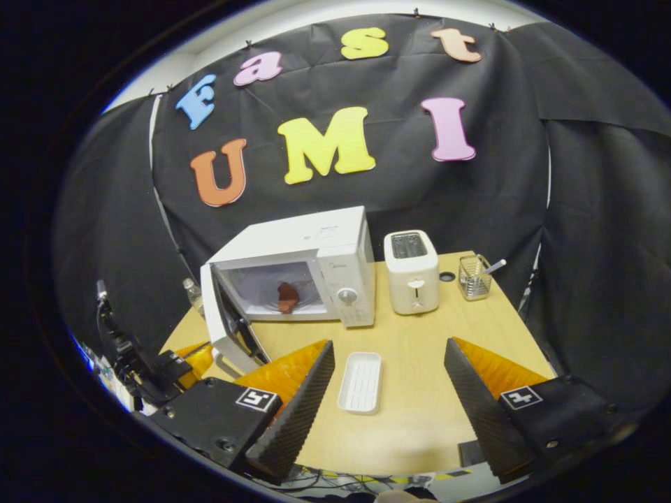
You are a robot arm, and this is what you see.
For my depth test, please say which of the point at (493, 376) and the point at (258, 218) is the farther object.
The point at (258, 218)

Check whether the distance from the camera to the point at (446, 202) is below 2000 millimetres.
Yes

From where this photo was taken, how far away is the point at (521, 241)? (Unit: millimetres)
About 783 millimetres

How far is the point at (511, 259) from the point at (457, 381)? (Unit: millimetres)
About 1073 millimetres

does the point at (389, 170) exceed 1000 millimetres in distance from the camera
No

